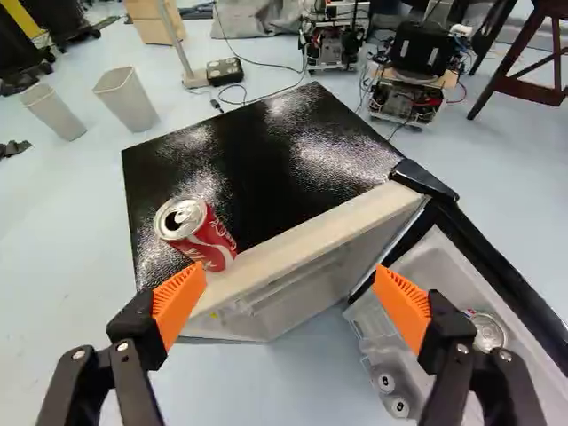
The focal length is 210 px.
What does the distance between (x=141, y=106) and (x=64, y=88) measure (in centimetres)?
175.9

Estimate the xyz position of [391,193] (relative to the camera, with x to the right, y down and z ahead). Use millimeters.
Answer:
(156, -45, 333)

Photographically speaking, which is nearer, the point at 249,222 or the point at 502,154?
the point at 249,222

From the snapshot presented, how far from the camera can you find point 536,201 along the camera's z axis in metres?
1.213

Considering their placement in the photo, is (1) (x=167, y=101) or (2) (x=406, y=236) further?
(1) (x=167, y=101)

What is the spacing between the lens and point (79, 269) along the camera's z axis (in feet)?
3.920

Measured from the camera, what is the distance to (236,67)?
82.66 inches

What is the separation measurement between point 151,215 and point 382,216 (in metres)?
0.373

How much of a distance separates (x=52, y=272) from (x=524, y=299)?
6.379ft

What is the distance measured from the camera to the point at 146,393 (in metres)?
0.083

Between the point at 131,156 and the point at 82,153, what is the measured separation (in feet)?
6.450

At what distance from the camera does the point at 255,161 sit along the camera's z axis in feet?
1.294

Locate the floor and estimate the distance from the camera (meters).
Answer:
(62, 231), 1.341 meters

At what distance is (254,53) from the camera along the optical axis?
2.391 m

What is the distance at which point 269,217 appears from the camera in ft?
1.083

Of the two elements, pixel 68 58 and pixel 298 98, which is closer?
pixel 298 98

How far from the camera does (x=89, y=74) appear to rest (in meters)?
2.510

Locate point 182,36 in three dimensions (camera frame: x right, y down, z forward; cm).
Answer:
(-144.7, -242.0, 272.5)
